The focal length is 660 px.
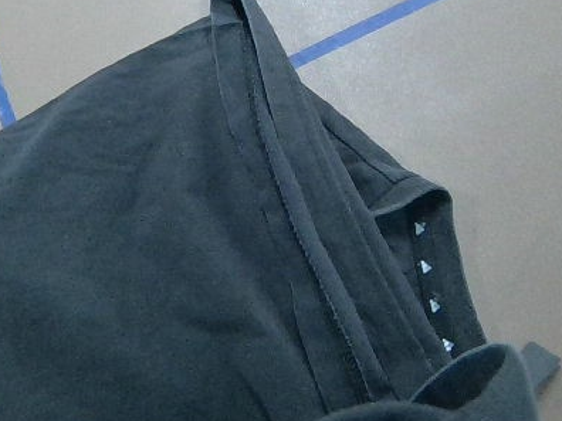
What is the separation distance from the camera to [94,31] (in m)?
0.43

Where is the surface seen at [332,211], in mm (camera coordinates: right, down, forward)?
(27, 1, 340)

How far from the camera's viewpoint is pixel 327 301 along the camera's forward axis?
32.7 centimetres

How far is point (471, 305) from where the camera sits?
32.8 centimetres

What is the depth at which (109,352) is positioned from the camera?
0.34 metres

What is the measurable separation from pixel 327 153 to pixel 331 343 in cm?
10.0

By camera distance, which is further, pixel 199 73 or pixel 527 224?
pixel 199 73

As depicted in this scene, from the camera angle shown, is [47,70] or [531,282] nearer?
[531,282]

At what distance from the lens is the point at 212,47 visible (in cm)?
38.7

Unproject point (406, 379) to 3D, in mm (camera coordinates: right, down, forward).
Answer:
(59, 79, 310)

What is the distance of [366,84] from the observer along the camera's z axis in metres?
0.39

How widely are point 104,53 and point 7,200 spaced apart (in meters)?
0.12

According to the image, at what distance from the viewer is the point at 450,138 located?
36.9 cm

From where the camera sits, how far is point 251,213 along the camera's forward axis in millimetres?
345

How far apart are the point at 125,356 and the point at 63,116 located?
150 mm

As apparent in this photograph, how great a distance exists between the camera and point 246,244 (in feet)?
1.12

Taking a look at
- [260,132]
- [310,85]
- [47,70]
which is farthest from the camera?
[47,70]

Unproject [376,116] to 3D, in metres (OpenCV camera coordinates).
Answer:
(0.055, -0.054, 0.380)

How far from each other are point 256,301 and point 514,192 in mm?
148

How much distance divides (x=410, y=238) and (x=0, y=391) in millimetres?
227

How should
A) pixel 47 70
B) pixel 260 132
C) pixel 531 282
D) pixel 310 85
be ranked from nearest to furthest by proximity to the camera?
pixel 531 282 → pixel 260 132 → pixel 310 85 → pixel 47 70

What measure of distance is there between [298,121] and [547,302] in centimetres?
15.8

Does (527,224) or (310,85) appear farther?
(310,85)
